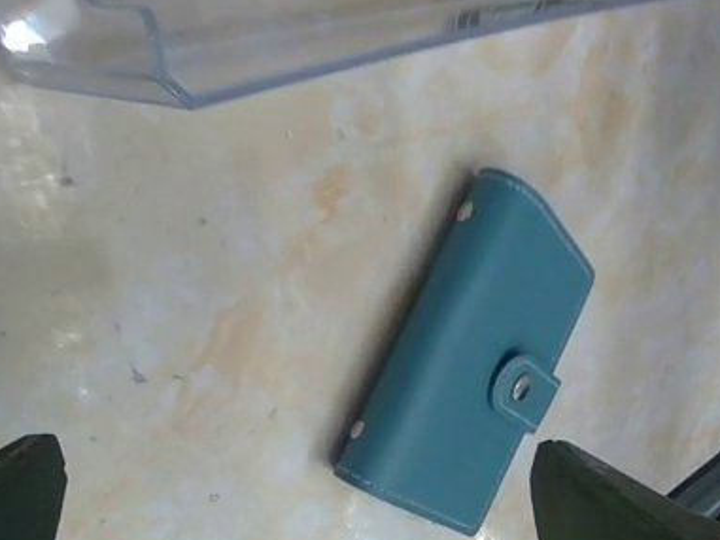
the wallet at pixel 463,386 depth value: 25 centimetres.
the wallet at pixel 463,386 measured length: 10 centimetres.
